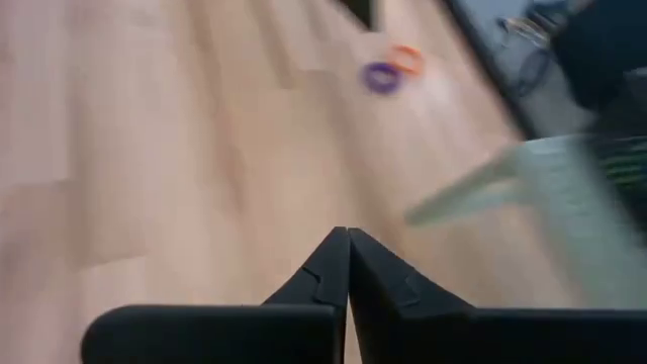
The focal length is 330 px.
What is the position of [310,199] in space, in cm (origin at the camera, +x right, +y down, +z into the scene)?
(-1.1, 1.6, 32.6)

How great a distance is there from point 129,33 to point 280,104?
179 millimetres

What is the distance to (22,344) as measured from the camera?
222 mm

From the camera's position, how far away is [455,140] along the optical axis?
415 millimetres

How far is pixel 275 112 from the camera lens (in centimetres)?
35.9

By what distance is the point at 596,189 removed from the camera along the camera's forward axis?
0.215 metres

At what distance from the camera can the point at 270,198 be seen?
31.6 cm

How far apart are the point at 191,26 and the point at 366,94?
221 millimetres

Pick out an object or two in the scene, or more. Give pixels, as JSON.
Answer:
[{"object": "far-off rings", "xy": [382, 75]}]

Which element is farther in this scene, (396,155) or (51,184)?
(396,155)

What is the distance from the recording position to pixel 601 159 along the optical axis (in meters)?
0.215

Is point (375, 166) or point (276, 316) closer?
point (276, 316)

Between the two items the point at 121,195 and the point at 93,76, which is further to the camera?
the point at 93,76

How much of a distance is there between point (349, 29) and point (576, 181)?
1.125 feet

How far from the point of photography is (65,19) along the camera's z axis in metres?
0.337

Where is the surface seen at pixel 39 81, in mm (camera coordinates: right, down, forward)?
(-264, -96, 303)

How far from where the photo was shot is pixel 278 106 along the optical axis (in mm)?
364

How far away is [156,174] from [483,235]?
13.59 inches
